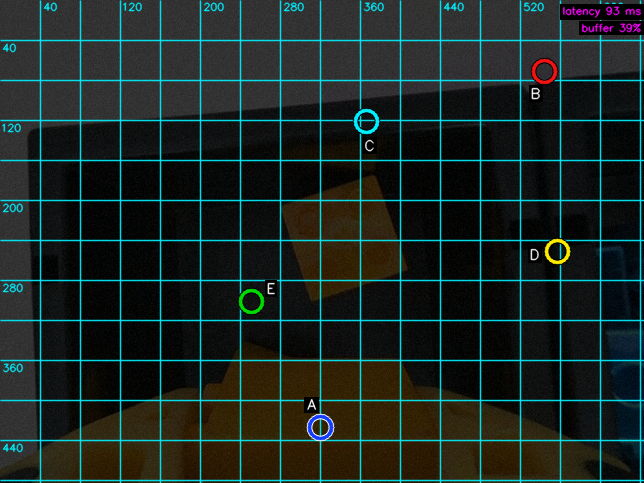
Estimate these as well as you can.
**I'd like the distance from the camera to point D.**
102 millimeters or so.

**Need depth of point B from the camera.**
Roughly 183 millimeters.

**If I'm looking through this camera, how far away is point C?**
Depth: 109 millimeters.

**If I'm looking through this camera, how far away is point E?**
Approximately 179 millimeters.

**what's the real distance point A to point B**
About 174 millimeters.

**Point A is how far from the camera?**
About 67 millimeters.

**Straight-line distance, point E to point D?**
It's about 113 millimeters.

